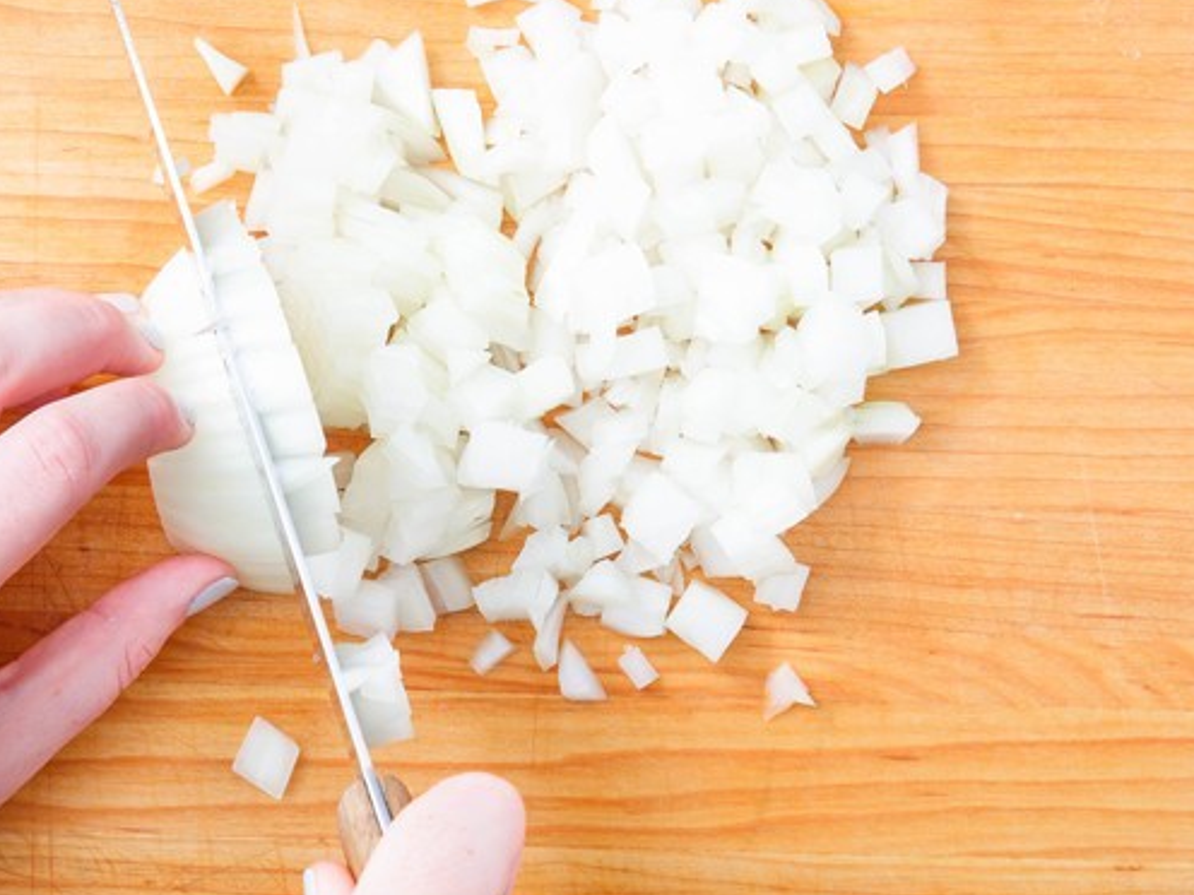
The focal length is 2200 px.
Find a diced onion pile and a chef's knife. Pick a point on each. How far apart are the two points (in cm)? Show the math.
Diced onion pile: at (583, 299), depth ≈ 49.6 cm
Chef's knife: at (364, 790), depth ≈ 43.4 cm
Gap in the image plane ≈ 11.5 cm
Depth gap = 49.6 − 43.4 = 6.2 cm
Straight-line distance = √(gap in the image plane² + depth gap²) = √(11.5² + 6.2²) = 13.1 cm
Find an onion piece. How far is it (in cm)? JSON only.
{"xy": [220, 441], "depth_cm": 47.0}
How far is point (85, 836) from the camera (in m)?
0.490
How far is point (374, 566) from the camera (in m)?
0.496
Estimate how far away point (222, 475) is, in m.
0.473
